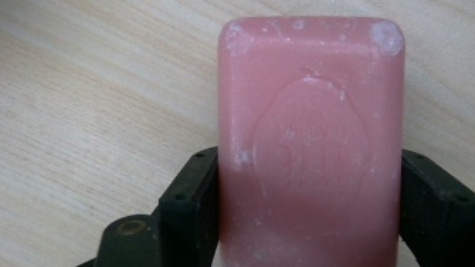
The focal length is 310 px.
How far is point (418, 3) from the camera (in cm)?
10.8
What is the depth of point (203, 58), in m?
0.113
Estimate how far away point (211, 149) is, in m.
0.114
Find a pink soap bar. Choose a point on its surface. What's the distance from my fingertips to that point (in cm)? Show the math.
Where the fingertips would meet: at (303, 168), depth ≈ 11.2 cm
Pink soap bar: at (311, 68), depth ≈ 7.8 cm
Ahead = object depth - fingertip depth = 7.8 - 11.2 = -3.4 cm
Right of the fingertips ≈ -0.1 cm
Down from the fingertips ≈ -2.7 cm
Straight-line distance = √(ahead² + right² + down²) = √((-3.4)² + (-0.1)² + (-2.7)²) = 4.3 cm
